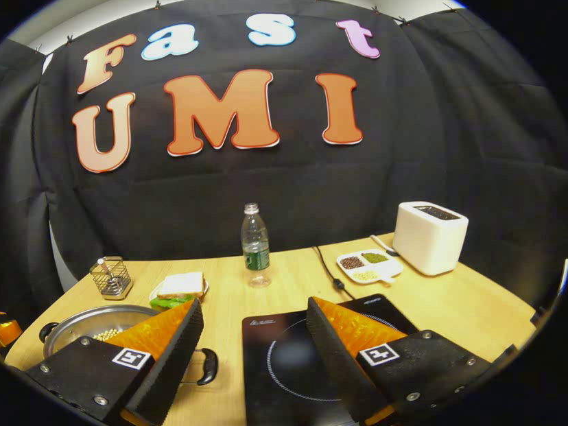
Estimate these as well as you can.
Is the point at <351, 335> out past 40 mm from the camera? yes
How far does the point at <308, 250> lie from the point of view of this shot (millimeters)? It's 704 mm away.
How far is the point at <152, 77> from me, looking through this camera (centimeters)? I'd say 50.6 cm.
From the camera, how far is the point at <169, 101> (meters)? Maybe 0.548 m.
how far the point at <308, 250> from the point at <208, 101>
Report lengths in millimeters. About 632 mm, straight-line.
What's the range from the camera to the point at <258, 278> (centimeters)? Close to 50.9 cm.
